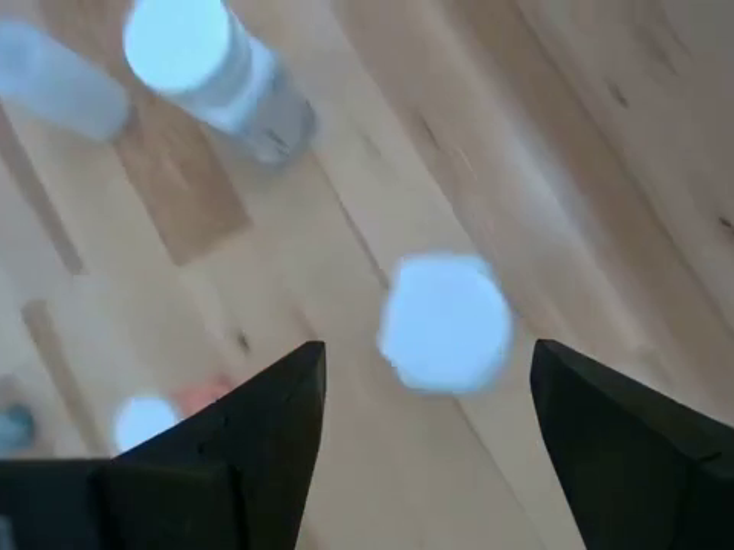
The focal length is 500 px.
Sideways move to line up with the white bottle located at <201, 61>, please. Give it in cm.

left: 7.3 cm

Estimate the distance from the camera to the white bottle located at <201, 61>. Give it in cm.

about 16.6 cm

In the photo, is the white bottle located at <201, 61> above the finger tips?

yes

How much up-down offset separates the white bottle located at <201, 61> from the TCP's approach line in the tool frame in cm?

up: 6.6 cm

